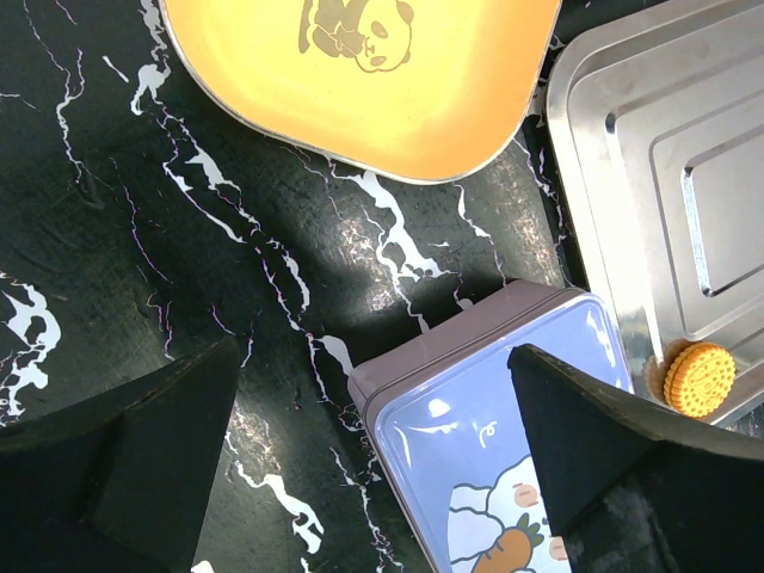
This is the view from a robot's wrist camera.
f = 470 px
1. Horizontal alignment with the lid near (449, 438) requires moving which way, left or right?
right
2. how far to the cookie near (701, 375) from the fingertips
Answer in cm.
roughly 24.1 cm
3. how far do the fingers have to go forward to get to the yellow panda bowl near (410, 90)
Answer in cm.
roughly 12.2 cm
4. Where is the yellow panda bowl near (410, 90) left-right relative to the gripper fingers, and how far? Answer in cm.
1.3 cm to the right
